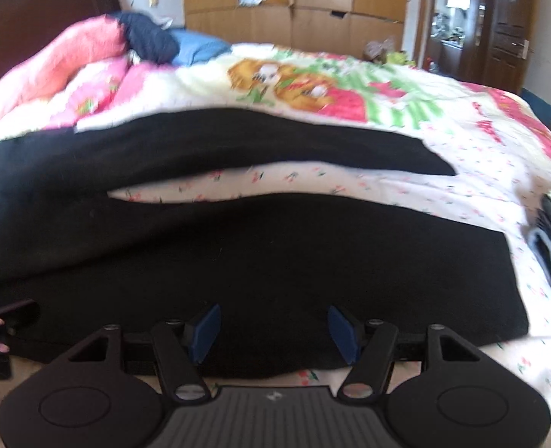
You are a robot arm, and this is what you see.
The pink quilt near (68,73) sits 21.7 inches from the camera.
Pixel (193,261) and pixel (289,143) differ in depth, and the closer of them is pixel (193,261).
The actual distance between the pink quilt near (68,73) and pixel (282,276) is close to 32.5 inches.
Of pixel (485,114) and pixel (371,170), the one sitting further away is pixel (485,114).
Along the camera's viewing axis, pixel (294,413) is 1.9 inches out.
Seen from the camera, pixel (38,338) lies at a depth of 5.9 inches.
